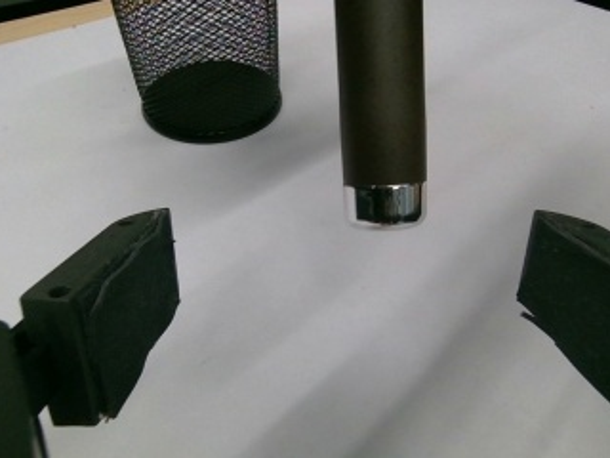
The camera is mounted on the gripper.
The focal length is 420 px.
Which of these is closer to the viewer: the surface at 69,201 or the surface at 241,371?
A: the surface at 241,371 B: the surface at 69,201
A
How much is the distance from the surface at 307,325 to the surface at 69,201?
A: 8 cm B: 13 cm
B
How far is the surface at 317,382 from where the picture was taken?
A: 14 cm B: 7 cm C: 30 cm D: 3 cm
A
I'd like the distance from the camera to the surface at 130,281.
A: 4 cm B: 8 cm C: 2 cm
B
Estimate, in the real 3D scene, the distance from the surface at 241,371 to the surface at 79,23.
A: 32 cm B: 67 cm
A
